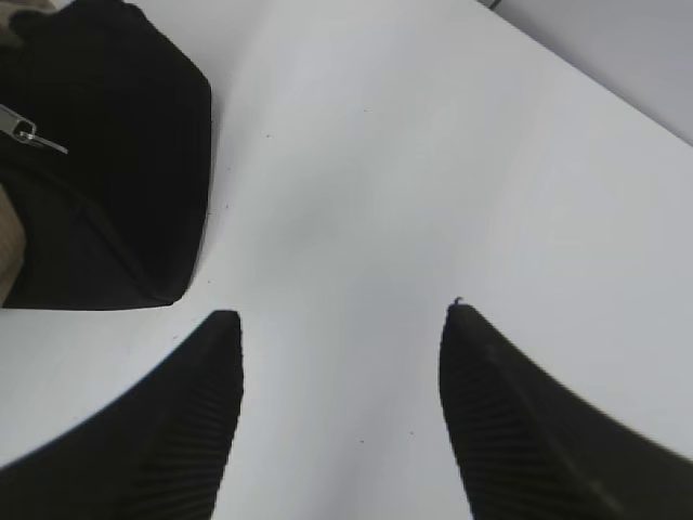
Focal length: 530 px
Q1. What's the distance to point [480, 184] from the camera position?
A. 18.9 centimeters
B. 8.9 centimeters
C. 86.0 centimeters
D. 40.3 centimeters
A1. D. 40.3 centimeters

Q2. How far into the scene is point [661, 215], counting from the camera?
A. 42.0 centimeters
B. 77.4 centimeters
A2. A. 42.0 centimeters

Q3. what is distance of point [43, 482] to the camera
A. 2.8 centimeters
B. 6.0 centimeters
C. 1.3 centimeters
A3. B. 6.0 centimeters

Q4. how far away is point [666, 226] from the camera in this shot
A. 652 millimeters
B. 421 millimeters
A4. B. 421 millimeters

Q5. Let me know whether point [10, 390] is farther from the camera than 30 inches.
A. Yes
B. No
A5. B. No

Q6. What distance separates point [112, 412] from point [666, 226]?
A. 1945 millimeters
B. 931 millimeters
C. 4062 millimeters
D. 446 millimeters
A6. D. 446 millimeters

